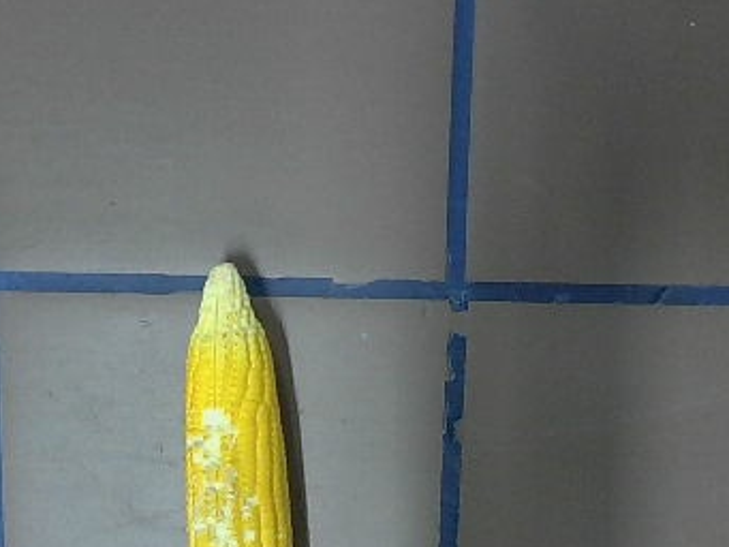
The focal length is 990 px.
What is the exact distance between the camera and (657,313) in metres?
0.504

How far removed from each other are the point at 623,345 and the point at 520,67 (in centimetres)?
14.7

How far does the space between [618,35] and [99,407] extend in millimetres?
318

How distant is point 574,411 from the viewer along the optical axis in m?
0.507

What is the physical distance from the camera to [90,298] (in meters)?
0.502

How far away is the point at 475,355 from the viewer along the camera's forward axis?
1.656ft

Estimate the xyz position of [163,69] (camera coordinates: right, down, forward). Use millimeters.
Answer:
(-98, -99, 494)

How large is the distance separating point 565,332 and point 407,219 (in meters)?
0.099

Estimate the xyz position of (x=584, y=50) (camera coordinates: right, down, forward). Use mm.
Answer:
(106, -107, 495)

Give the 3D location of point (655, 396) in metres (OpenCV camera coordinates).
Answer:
(0.149, 0.063, 0.507)

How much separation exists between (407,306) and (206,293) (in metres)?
0.101

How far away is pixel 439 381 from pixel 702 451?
141 millimetres

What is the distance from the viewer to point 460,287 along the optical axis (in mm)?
502

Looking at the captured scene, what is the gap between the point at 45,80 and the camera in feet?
1.621

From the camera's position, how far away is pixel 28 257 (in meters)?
0.500

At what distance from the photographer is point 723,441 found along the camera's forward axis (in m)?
0.509

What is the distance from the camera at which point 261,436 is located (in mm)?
469

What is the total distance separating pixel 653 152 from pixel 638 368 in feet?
0.353
